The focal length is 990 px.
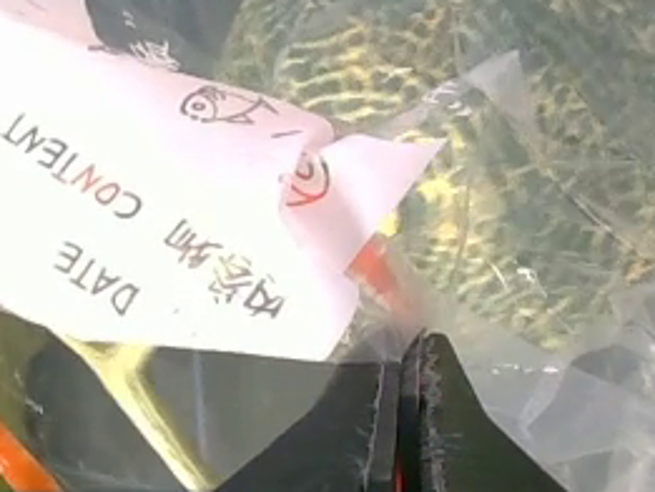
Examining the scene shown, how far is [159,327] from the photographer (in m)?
0.127

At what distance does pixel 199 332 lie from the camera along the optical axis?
12.6 cm

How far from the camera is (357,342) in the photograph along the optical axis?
12.6 cm

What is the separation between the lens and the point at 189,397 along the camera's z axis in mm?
387

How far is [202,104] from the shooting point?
134 millimetres

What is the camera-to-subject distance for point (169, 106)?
13.4cm

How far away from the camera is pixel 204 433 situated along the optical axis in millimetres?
388

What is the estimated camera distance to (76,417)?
0.416 metres

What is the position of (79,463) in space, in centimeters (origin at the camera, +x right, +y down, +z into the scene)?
(-10.3, 9.1, 42.4)

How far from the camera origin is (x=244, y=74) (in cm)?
20.6
